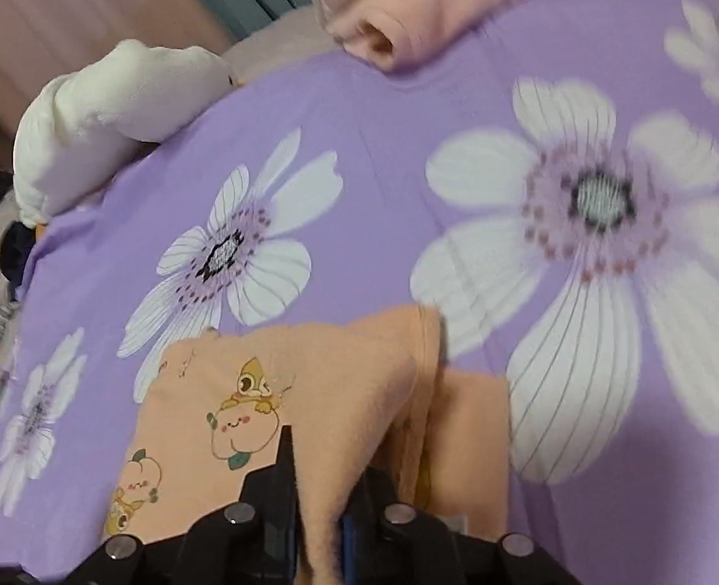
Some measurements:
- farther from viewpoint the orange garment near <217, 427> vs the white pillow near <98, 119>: The white pillow.
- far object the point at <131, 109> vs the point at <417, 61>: The point at <131, 109>.
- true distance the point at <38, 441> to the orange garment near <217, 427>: 0.342 m.
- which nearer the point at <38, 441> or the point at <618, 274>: The point at <618, 274>.
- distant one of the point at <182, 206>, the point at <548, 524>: The point at <182, 206>.
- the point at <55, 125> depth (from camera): 0.367 m.
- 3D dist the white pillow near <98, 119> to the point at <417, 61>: 0.380 m.
